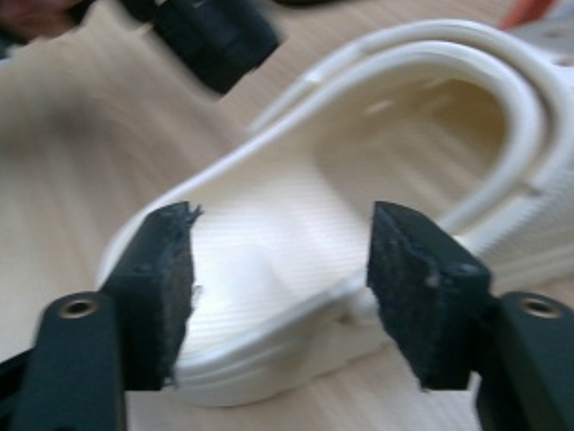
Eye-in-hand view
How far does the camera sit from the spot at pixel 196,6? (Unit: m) approximately 0.154 meters
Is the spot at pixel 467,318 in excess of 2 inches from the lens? yes
